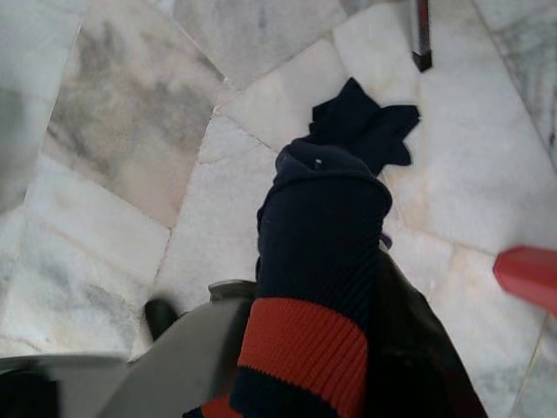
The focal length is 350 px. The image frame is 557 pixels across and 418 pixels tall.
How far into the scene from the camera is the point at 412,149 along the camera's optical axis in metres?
0.60

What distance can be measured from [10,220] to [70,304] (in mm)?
205

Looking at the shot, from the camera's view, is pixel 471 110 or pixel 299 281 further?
pixel 471 110

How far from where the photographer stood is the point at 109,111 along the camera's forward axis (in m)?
0.67

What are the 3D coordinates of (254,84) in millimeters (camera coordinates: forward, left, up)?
(629, 46, 218)

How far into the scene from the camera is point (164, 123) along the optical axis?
65.1 cm

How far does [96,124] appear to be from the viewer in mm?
668

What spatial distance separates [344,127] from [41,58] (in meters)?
0.60

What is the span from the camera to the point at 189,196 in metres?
0.64

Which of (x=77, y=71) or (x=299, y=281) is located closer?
(x=299, y=281)

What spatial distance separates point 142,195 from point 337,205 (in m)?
0.64

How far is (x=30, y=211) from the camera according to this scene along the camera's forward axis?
684 mm

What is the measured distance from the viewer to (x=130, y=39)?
26.02 inches

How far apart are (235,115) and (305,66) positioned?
0.489 feet

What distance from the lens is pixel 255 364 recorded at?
0.199 feet

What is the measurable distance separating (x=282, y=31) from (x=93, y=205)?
47.4cm

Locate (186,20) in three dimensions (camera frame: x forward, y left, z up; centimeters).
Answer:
(64.6, 17.2, 34.2)

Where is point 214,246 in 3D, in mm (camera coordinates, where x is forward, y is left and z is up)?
(637, 118, -73)

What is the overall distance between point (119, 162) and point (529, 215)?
0.73m

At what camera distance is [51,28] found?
2.239 feet
